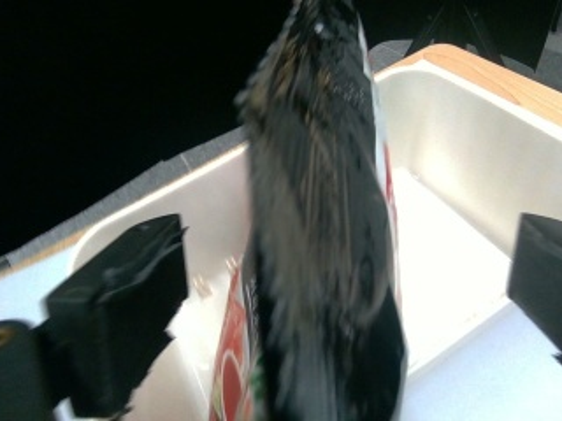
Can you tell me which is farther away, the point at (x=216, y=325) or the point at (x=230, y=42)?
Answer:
The point at (x=230, y=42).
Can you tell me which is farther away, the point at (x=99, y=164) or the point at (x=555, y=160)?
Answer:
The point at (x=99, y=164).
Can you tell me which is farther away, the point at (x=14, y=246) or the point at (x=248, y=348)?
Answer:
The point at (x=14, y=246).
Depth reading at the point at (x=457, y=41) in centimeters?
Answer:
122.3 cm.
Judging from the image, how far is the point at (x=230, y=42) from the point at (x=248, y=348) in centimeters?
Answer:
112.3 cm.
